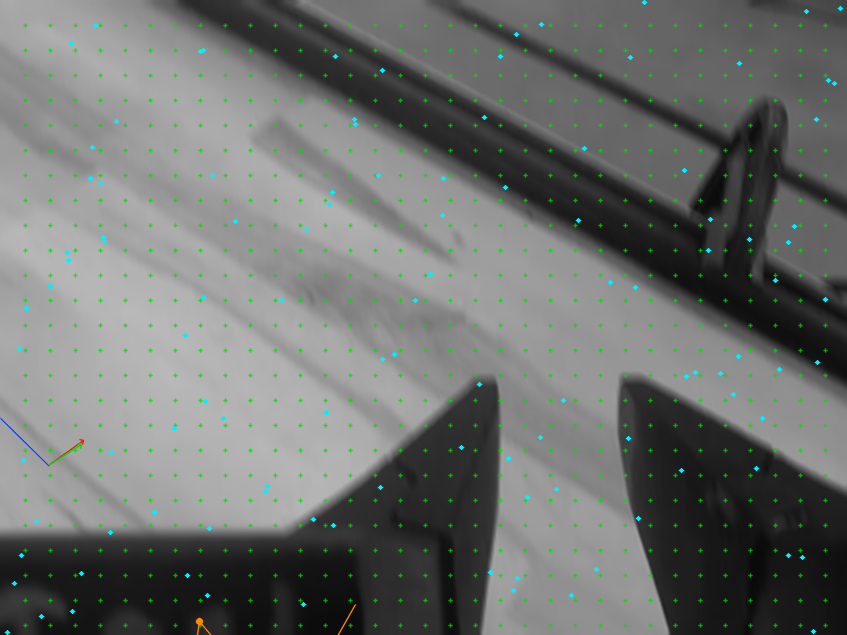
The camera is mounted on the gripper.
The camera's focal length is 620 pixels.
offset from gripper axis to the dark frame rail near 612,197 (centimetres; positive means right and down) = [4, 0]
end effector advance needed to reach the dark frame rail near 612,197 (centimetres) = 15
